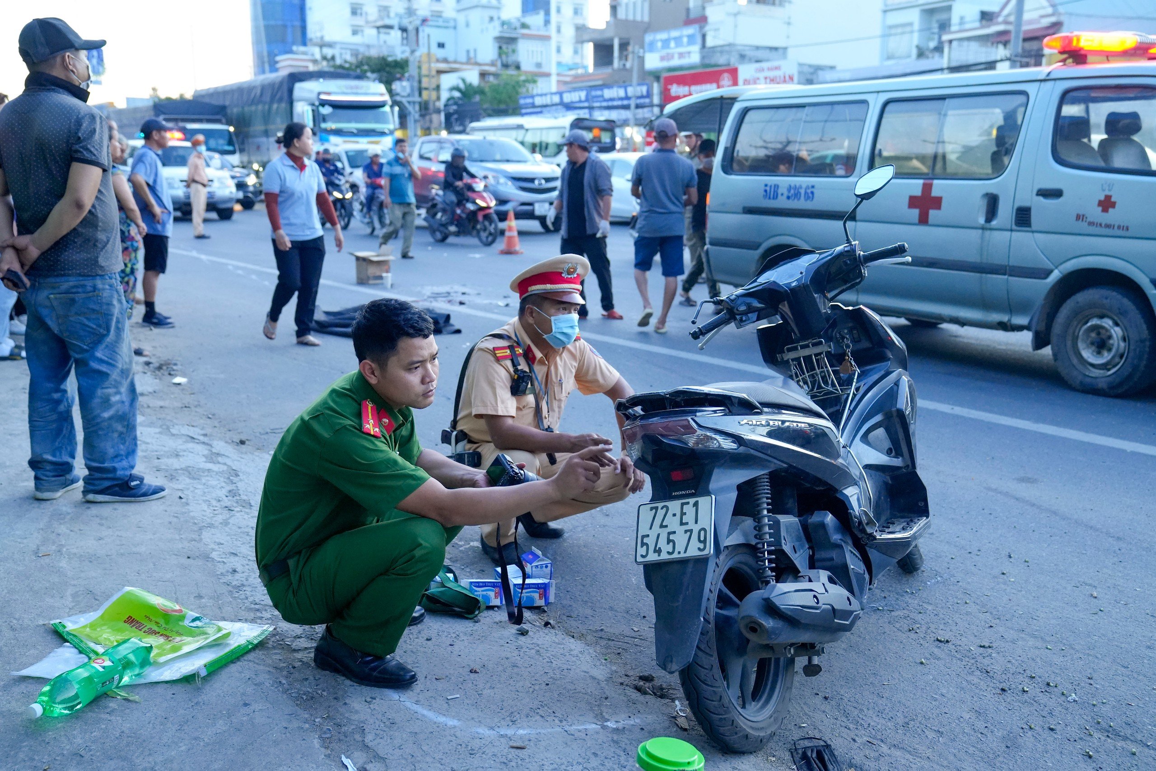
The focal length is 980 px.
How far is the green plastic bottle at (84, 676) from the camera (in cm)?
267.4
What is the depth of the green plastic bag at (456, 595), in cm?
345.1
